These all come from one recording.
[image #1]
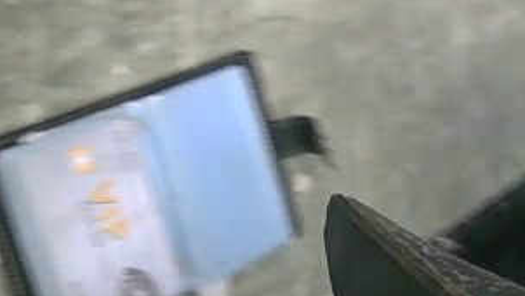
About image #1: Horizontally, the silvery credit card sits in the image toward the left.
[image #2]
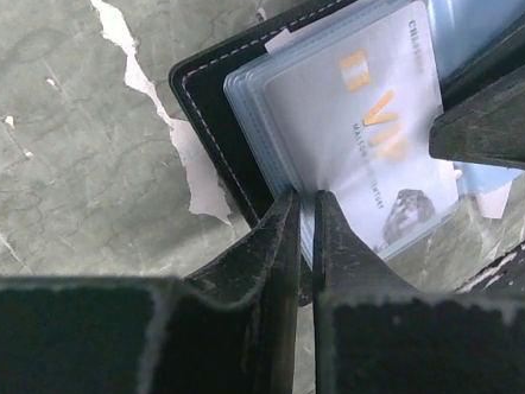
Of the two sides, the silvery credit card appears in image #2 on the right.
